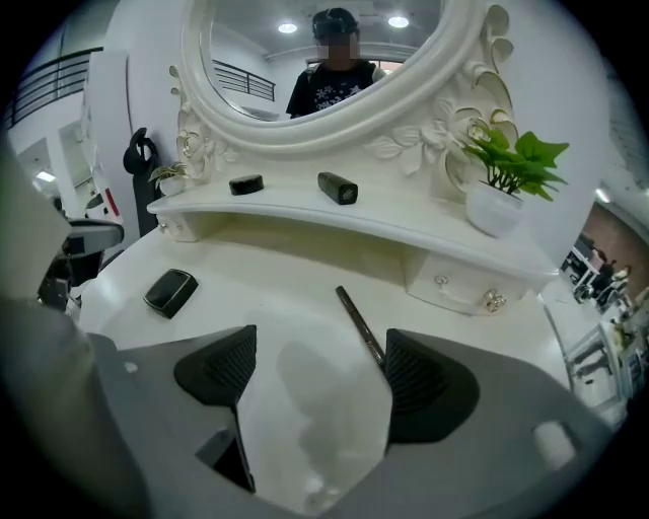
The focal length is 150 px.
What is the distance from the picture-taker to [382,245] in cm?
24.4

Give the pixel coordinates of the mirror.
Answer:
(304,61)

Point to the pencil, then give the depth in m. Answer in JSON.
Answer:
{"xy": [359, 322], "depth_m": 0.142}

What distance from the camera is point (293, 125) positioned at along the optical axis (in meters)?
0.173

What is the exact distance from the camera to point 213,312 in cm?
14.9

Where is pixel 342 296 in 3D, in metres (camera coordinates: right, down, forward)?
(0.022, 0.046, 0.167)

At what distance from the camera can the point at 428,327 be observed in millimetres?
133

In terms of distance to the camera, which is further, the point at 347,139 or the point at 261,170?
the point at 261,170

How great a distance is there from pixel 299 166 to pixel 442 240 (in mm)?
223

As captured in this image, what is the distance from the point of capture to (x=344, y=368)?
0.364 feet

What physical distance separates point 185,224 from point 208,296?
178 mm

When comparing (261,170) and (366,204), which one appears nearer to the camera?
(366,204)

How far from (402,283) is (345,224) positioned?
11.6 cm

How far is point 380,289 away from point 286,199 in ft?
0.502

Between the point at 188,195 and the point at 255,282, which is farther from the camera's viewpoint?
the point at 188,195

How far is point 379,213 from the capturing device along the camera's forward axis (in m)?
0.133

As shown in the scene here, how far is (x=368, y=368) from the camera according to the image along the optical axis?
0.110 metres

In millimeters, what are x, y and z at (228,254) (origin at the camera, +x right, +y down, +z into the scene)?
(-156, -1, 233)

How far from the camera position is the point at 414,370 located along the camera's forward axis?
0.052 metres
